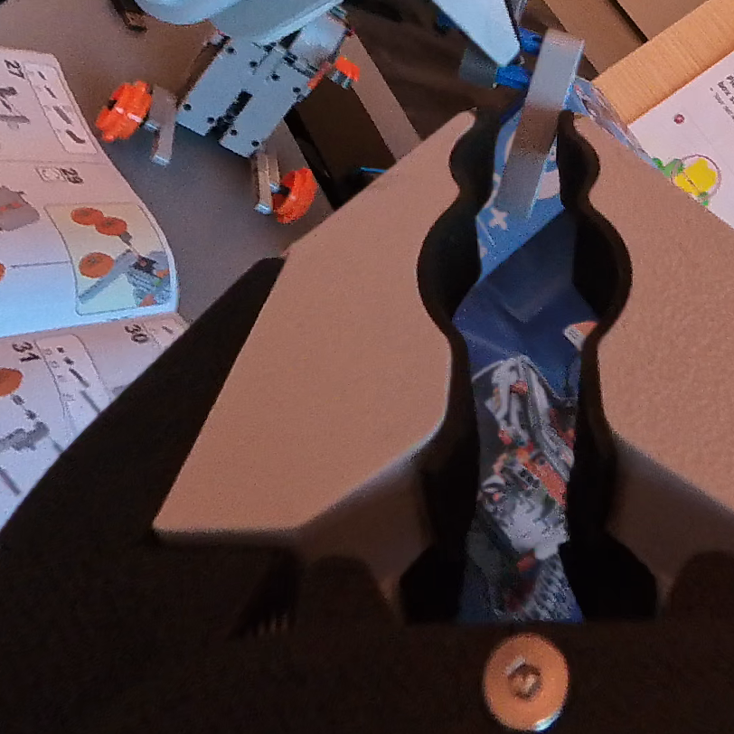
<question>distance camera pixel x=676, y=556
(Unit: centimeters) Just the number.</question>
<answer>7.2</answer>
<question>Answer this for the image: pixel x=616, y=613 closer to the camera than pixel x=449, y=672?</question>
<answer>no</answer>
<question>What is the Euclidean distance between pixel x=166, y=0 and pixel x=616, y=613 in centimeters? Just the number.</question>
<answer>32.3</answer>
